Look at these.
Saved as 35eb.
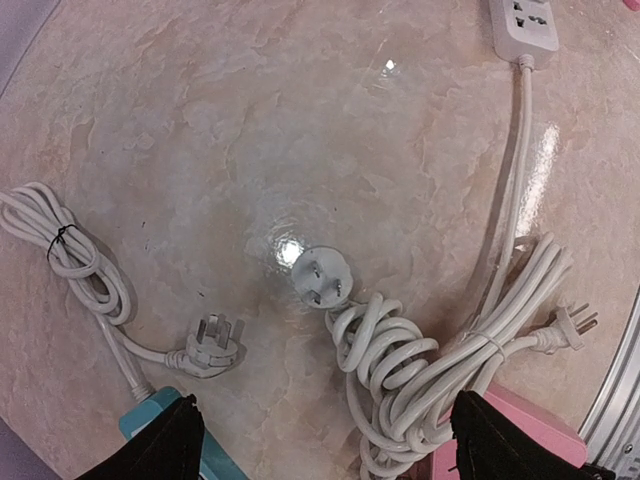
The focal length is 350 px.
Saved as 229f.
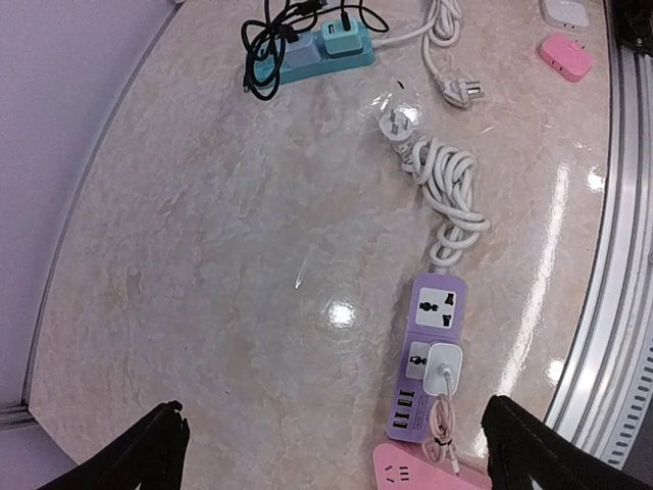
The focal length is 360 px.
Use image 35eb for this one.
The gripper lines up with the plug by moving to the right.
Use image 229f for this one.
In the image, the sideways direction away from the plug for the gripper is left.
